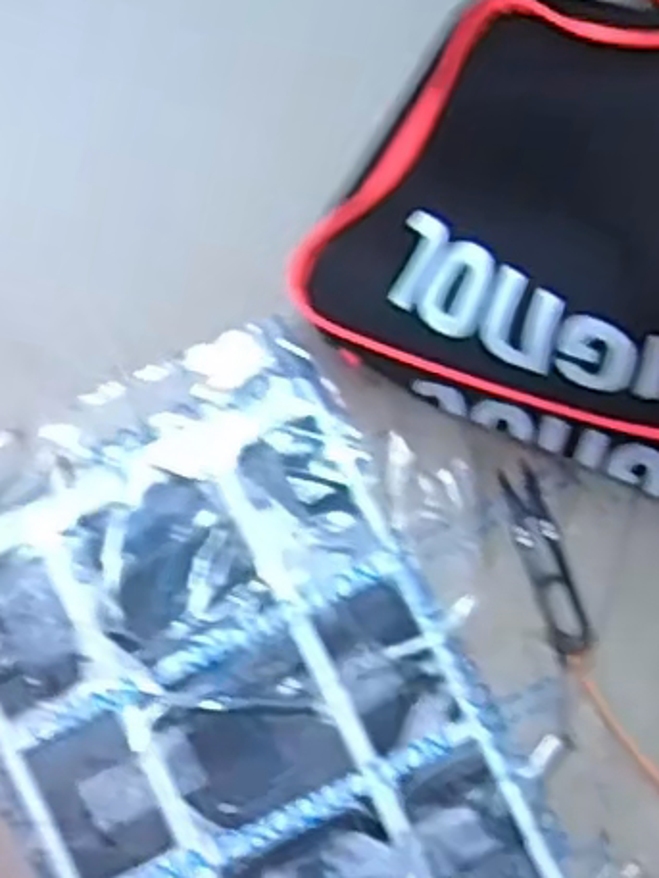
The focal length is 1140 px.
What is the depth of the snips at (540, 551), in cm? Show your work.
Endpoints: (519, 468), (584, 656)
True size ≈ 10.0 cm
Size in pixels = √((584 − 519)² + (656 − 468)²) = 199 px
Depth = focal length × true size ÷ size in pixels = 1140 × 10.0 ÷ 199 = 57.3 cm
